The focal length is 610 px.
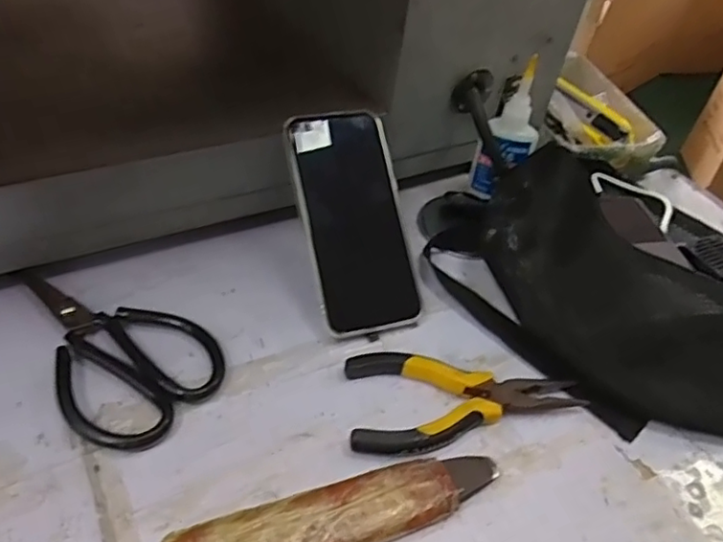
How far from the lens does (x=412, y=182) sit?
1.975 feet

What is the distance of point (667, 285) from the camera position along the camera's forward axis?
1.387 ft

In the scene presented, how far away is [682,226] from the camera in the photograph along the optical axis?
0.569 metres

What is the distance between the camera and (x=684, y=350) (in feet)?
1.395

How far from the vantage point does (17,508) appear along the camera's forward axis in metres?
0.323

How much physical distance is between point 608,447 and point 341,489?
179 mm

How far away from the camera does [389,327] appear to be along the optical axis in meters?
0.444

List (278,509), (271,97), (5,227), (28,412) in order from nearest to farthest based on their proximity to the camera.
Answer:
(278,509) → (28,412) → (5,227) → (271,97)

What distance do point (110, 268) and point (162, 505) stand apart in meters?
0.197

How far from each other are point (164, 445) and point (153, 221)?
186mm

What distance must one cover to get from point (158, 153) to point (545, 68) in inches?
13.36

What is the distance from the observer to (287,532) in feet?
1.032

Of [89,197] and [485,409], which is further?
[89,197]

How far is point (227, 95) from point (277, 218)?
11.2 centimetres

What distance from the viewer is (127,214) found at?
45.7cm

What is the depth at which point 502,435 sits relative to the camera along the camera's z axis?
1.286 ft

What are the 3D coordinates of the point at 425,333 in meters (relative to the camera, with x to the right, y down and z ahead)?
(0.047, 0.046, 0.447)

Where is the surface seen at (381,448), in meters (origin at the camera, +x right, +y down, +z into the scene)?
(0.012, 0.107, 0.363)

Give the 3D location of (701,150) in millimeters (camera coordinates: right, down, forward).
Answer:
(1152, -408, 2086)

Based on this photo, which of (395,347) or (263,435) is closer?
(263,435)

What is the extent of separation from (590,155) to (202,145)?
1.175 ft

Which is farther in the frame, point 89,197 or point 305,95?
point 305,95

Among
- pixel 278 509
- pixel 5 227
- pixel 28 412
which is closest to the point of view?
pixel 278 509
